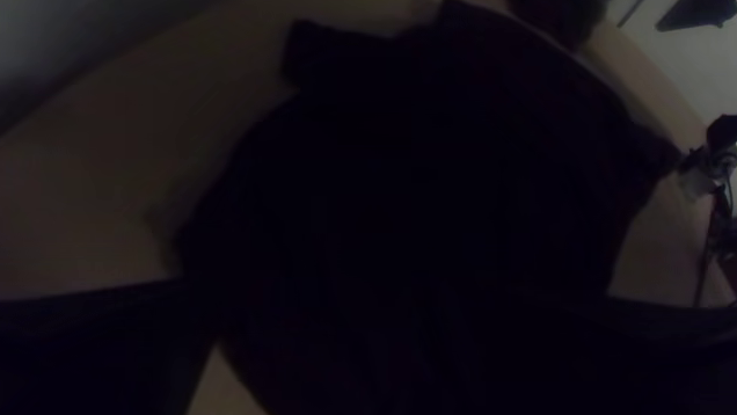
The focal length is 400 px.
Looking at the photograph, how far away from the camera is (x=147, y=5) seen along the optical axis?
473mm

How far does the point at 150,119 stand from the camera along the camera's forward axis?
35.3 centimetres

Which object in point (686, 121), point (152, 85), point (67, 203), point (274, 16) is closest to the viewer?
point (67, 203)

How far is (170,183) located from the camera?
0.334m

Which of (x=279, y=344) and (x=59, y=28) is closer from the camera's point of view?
(x=279, y=344)

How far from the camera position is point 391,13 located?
1.648ft

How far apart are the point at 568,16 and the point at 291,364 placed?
657 millimetres

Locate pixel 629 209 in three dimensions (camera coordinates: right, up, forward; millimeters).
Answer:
(321, -7, 416)

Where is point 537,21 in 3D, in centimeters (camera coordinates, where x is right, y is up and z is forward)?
(29.0, 30.8, 58.1)

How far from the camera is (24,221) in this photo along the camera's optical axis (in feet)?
0.907

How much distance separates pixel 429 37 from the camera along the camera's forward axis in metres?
0.476

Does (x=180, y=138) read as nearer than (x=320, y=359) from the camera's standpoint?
No

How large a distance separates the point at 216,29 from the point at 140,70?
10.5 cm

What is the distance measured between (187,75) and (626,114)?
575 millimetres

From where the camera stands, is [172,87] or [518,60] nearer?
[172,87]

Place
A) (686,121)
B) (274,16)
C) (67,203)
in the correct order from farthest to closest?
(686,121) → (274,16) → (67,203)

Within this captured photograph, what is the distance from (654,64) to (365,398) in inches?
35.30

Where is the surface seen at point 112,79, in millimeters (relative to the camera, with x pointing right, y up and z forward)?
(-280, 138, 358)

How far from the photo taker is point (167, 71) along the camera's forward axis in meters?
0.380

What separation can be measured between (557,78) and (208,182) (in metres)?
0.456

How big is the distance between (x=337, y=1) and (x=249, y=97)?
0.207m

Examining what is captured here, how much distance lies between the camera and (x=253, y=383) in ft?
0.937

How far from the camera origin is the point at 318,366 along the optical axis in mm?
298
